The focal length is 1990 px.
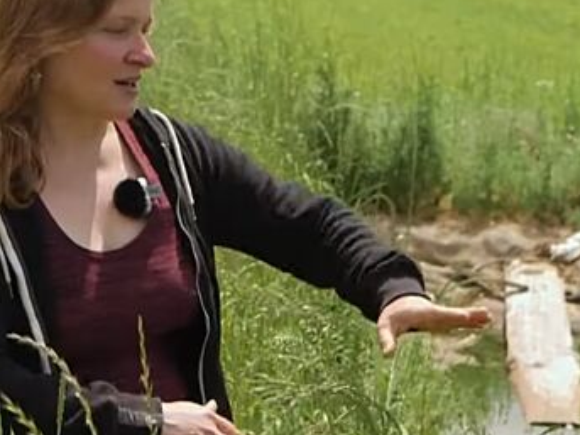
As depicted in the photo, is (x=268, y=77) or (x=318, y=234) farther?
(x=268, y=77)

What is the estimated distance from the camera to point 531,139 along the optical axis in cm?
1144

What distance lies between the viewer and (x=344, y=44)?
16.6 m

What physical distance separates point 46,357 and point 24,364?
0.18ft

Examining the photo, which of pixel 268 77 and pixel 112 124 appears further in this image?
pixel 268 77

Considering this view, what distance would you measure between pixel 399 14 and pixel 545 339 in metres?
13.0

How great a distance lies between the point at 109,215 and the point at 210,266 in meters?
0.18

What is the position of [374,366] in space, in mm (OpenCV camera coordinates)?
(218, 385, 5178)

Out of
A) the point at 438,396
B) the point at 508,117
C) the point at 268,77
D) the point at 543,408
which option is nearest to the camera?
the point at 438,396

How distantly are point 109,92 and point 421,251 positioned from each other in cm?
791

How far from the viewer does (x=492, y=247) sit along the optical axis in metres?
10.4

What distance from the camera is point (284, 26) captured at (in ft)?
42.5

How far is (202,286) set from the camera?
8.49 feet

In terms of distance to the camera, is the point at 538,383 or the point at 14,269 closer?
the point at 14,269

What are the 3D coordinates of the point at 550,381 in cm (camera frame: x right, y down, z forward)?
(101, 64, 782)

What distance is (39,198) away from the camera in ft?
8.20

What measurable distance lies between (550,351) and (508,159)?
316 cm

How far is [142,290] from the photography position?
2.51 m

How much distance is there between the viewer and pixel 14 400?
7.68 ft

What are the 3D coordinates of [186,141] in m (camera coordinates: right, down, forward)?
(-0.14, -0.10, 2.70)

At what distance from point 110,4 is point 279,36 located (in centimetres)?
920

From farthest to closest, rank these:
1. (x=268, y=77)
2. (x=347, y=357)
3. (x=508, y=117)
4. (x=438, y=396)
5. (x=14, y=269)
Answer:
(x=508, y=117) → (x=268, y=77) → (x=438, y=396) → (x=347, y=357) → (x=14, y=269)

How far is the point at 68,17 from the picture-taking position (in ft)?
8.16
